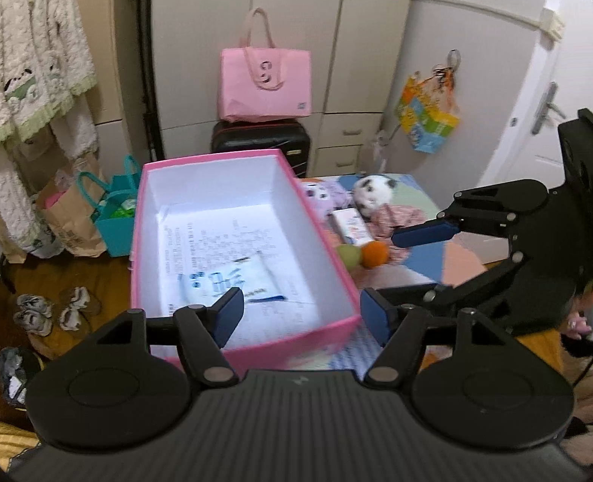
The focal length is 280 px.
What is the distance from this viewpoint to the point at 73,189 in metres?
0.733

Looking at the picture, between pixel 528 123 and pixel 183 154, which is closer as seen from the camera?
pixel 528 123

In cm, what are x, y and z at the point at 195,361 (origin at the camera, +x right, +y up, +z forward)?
(-2.7, -3.3, 6.8)

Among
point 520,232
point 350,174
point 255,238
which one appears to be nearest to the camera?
point 520,232

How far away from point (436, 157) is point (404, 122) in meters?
0.187

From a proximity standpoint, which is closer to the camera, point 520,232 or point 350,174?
point 520,232

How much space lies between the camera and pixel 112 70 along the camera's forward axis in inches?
29.19

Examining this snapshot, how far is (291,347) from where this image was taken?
23.3cm

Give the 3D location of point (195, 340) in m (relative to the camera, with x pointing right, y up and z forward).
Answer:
(-0.031, -0.030, 0.078)

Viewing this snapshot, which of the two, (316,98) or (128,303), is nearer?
(128,303)

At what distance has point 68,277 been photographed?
0.966 meters

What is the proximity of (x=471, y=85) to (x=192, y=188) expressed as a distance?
37.25 inches

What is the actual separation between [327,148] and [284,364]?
118.5cm

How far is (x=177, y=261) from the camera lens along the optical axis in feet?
1.224

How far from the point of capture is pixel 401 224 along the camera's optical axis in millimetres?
398

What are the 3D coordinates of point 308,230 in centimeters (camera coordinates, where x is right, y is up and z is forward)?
(1.5, 1.3, 33.7)

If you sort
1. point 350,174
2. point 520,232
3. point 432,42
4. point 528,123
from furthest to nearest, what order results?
point 350,174, point 432,42, point 528,123, point 520,232

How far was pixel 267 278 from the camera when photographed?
1.150ft

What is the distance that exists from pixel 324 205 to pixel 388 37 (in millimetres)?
1006

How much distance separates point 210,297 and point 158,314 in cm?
6.9

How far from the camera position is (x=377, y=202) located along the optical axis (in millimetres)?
446

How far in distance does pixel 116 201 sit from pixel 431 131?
3.872 feet

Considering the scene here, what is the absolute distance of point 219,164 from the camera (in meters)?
0.391
